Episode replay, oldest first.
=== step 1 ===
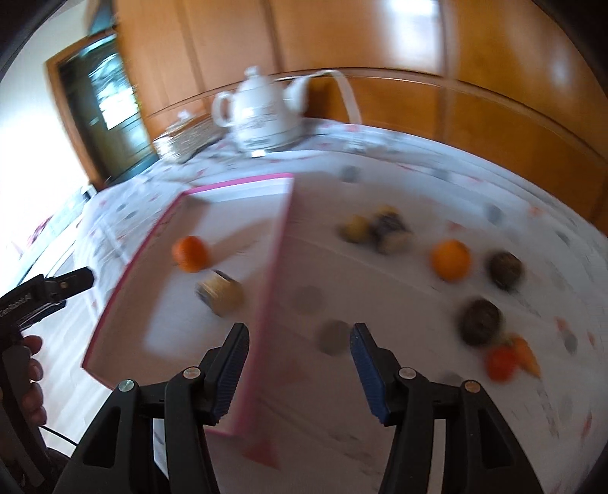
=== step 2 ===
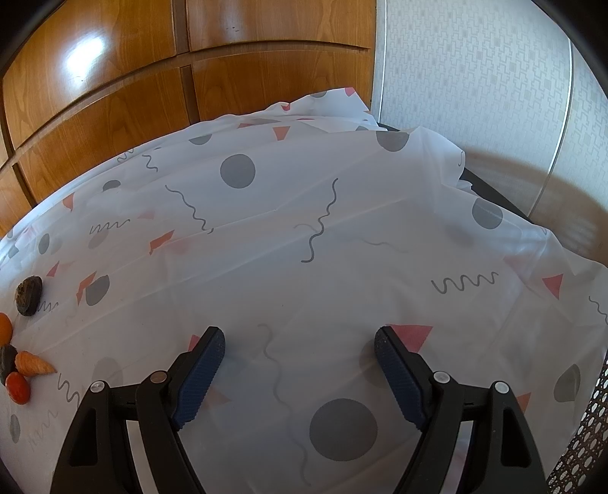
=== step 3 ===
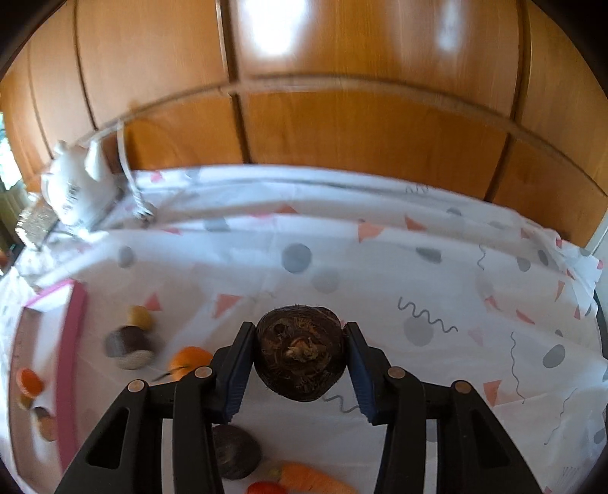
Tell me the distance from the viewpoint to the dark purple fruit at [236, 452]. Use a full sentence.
The z-distance from the camera to the dark purple fruit at [236, 452] is 0.109 meters.
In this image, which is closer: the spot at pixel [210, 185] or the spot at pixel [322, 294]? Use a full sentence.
Checking the spot at pixel [210, 185] against the spot at pixel [322, 294], the one with less depth is the spot at pixel [322, 294].
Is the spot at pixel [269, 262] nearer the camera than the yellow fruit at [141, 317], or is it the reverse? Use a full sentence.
When the spot at pixel [269, 262] and the yellow fruit at [141, 317] are compared by distance to the camera, the closer is the yellow fruit at [141, 317].
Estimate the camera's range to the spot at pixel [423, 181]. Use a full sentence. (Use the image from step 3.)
The camera sees the spot at pixel [423, 181] at a depth of 0.284 meters.
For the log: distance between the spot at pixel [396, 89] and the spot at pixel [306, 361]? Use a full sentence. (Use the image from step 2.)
The estimated distance from the spot at pixel [306, 361] to the spot at pixel [396, 89] is 0.531 meters.
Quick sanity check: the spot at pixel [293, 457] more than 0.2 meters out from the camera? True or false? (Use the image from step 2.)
False
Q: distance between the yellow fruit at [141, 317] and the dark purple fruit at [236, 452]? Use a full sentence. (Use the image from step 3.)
The vector from the yellow fruit at [141, 317] to the dark purple fruit at [236, 452] has a length of 0.145 meters.
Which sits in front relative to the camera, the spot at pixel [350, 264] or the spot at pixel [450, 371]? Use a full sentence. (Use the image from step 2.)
In the comparison between the spot at pixel [350, 264] and the spot at pixel [450, 371], the closer to the camera is the spot at pixel [450, 371].
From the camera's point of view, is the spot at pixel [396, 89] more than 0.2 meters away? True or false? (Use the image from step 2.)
True
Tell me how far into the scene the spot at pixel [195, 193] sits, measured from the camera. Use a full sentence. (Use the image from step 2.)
From where the picture was taken, the spot at pixel [195, 193] is about 0.192 meters away.
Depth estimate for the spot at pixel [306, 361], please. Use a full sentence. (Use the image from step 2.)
From where the picture was taken, the spot at pixel [306, 361] is about 0.108 meters away.
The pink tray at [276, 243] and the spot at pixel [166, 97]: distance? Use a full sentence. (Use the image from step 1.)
In the real scene, the pink tray at [276, 243] and the spot at pixel [166, 97] are separated by 1.096 meters, point to point.
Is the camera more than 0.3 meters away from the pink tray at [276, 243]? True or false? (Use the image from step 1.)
False
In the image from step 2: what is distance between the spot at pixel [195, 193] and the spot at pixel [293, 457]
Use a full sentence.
A straight line from the spot at pixel [195, 193] to the spot at pixel [293, 457] would be 0.209 meters long.
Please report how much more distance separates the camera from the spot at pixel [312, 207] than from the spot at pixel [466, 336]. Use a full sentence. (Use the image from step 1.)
The depth gap between the spot at pixel [466, 336] and the farther spot at pixel [312, 207] is 0.138 meters.
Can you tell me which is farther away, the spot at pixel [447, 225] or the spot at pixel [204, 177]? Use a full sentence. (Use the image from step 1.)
Of the spot at pixel [447, 225] and the spot at pixel [204, 177], the more distant from the viewpoint is the spot at pixel [204, 177].
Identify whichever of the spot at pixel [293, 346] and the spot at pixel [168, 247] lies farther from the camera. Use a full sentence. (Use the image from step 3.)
Looking at the spot at pixel [293, 346] and the spot at pixel [168, 247], the one further back is the spot at pixel [168, 247].
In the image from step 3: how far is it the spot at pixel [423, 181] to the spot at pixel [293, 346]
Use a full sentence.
The straight-line distance between the spot at pixel [423, 181] and the spot at pixel [293, 346] is 0.303 meters.
